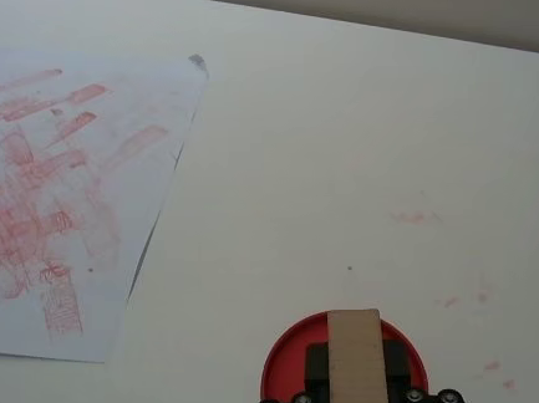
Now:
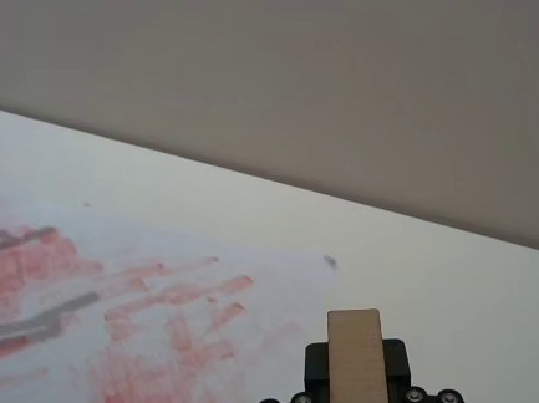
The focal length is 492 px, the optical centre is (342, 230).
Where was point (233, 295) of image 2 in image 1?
[82, 104]
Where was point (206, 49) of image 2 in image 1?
out of view
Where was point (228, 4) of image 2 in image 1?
out of view
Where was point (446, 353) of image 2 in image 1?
[329, 138]
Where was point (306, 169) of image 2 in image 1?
out of view
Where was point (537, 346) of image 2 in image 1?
[426, 123]
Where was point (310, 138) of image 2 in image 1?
out of view
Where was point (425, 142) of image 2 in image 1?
out of view
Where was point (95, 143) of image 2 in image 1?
out of view
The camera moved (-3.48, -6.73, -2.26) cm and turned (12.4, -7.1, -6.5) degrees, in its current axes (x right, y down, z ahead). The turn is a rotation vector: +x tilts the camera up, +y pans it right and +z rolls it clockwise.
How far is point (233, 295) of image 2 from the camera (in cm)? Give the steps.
Same point in image 1: (82, 104)
Lens distortion: small
Corrected for the turn = (82, 104) rotated by (-12.4, 7.1, 6.5) degrees = (172, 194)
Disparity in y = 194 − 295 = -101 px
Pixels from centre = 194 − 230 = -36 px
Depth = (focal length × move down − pixels from centre × move ahead) ÷ disparity = (492 × (-6.73) − (-36) × (-2.26)) ÷ (-101) = (-3311.16 − 81.36) ÷ (-101) = -3392.52 ÷ (-101) = 33.6 cm
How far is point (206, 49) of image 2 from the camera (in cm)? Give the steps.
Same point in image 1: out of view, so can't triangulate
Depth ≈ 39.3 cm
